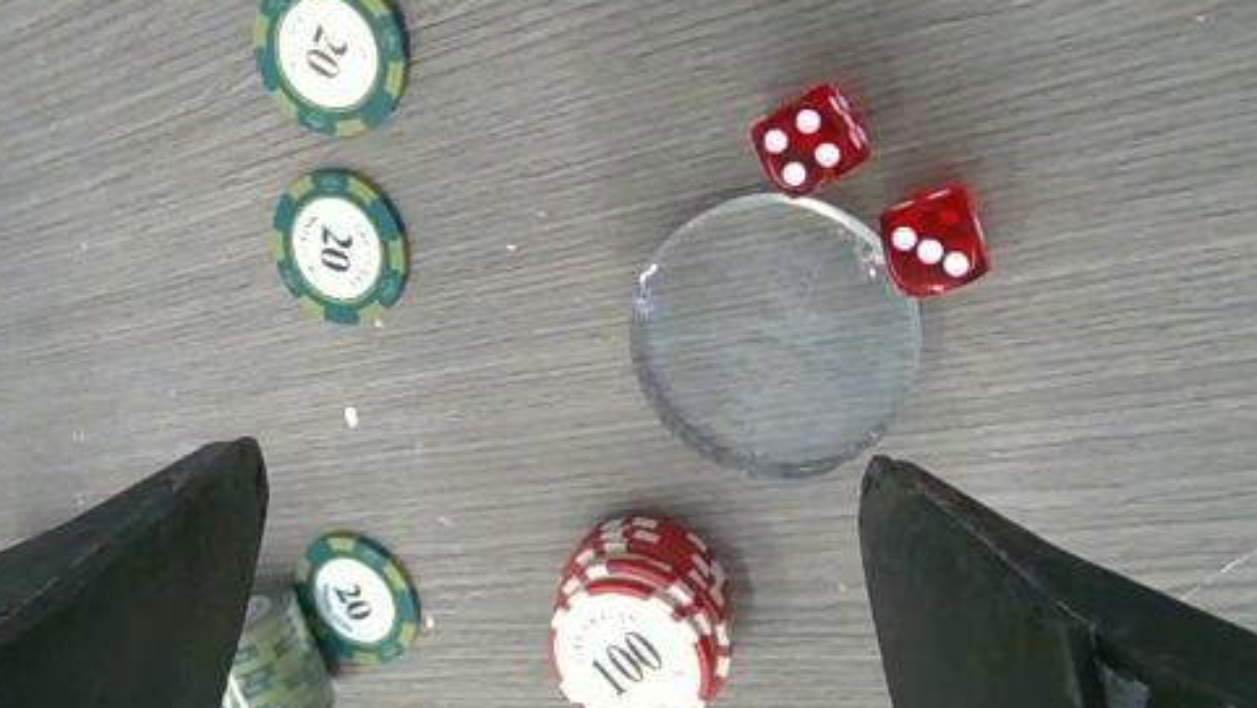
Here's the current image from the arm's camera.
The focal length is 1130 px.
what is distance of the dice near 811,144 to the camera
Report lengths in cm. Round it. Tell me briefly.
Maybe 22 cm.
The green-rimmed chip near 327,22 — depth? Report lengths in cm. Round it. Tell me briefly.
I'd say 27 cm.
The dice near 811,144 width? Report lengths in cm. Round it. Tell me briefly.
It measures about 2 cm.
